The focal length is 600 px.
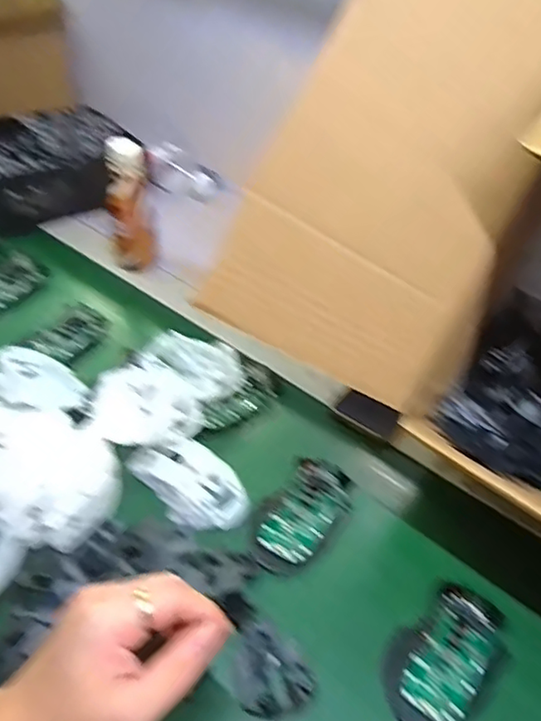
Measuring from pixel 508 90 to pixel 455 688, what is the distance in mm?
428

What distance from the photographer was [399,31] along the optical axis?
14.95 inches

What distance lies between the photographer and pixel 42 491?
49.5cm

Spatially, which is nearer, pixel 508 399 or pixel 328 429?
pixel 508 399

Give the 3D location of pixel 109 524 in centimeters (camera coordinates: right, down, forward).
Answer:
(-13.6, 14.0, 52.5)

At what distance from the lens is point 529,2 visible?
14.95 inches

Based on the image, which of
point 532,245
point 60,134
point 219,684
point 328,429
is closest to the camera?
point 219,684

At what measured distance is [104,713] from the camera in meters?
0.321

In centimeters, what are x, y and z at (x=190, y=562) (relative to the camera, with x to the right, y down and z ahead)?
(-6.2, 16.1, 48.5)

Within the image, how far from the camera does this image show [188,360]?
66.3cm

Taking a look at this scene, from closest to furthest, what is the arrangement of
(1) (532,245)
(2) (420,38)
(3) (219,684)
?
1. (2) (420,38)
2. (3) (219,684)
3. (1) (532,245)

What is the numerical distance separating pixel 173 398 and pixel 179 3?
0.672 meters

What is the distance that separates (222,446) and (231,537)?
0.113 m

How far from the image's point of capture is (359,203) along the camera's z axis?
433 mm

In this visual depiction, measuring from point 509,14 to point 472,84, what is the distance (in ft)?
0.153

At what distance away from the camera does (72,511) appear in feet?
1.606

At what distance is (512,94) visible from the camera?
15.82 inches

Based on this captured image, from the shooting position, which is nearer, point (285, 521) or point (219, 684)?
point (219, 684)

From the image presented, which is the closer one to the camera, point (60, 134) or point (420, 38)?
point (420, 38)

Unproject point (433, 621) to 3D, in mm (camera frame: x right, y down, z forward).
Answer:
(129, 207, 465)

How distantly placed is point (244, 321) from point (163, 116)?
0.784 meters

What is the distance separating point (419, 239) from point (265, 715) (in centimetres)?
35.6

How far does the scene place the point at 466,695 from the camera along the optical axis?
0.426 meters
